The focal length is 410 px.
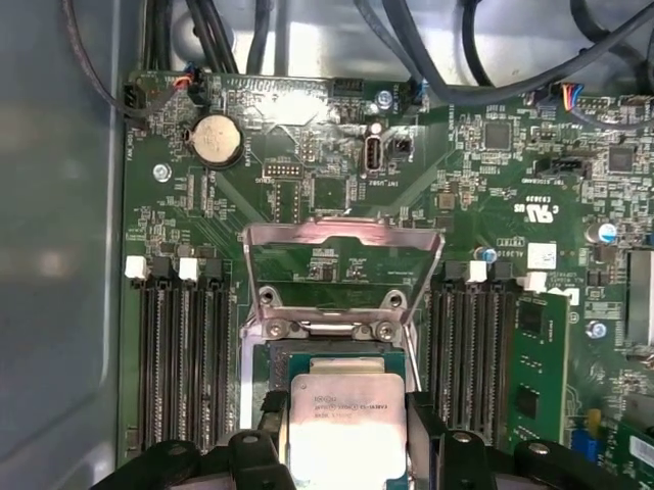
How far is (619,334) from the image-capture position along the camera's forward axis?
0.601 feet

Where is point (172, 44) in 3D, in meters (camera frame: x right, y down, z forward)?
(-0.072, -0.096, 0.189)

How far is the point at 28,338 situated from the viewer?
12.0 centimetres

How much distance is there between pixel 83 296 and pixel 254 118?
9.9cm

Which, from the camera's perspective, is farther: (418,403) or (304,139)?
(304,139)

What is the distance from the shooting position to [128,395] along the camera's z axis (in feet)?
0.565

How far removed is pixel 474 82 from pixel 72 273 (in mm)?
189

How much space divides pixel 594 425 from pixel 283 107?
0.193 m

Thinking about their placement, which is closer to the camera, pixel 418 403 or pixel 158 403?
pixel 418 403

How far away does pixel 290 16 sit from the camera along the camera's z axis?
7.46 inches

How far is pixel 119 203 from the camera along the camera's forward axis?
0.172 meters

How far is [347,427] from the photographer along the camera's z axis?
146mm

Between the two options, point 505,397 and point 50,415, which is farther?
point 505,397

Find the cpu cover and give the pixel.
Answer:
[341,232]

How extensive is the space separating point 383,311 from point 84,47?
0.499ft

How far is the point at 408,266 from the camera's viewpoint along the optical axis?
7.03 inches

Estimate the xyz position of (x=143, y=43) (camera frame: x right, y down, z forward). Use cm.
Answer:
(-8.3, -9.5, 18.4)

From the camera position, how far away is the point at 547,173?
17.8cm
